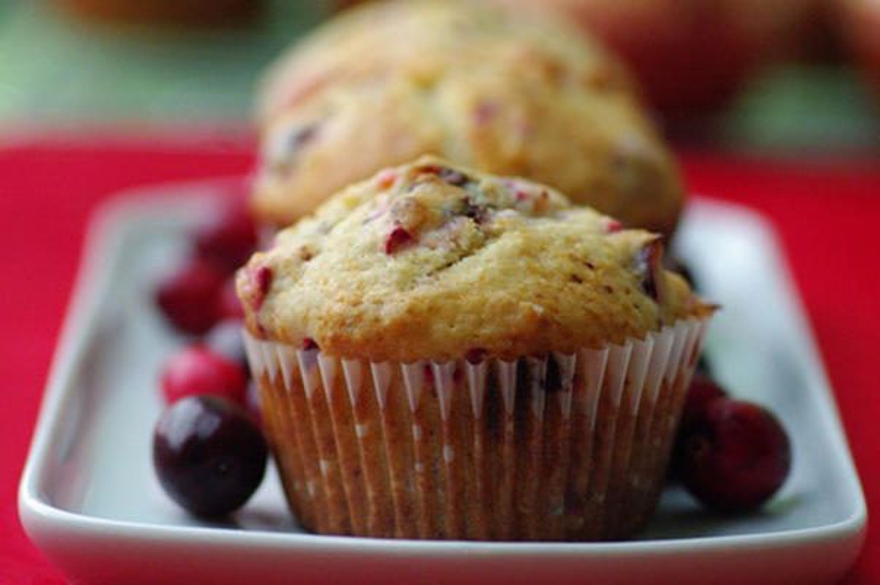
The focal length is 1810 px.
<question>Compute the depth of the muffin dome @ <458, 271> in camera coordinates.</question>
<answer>25.9 cm</answer>
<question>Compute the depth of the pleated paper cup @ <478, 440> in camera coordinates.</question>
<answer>25.8 cm</answer>
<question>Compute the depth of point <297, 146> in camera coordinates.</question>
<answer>34.1 cm</answer>
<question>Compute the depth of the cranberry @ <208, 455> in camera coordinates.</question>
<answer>27.2 cm</answer>
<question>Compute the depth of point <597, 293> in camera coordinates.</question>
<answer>25.9 cm</answer>
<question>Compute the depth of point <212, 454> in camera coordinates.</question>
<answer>27.2 cm</answer>
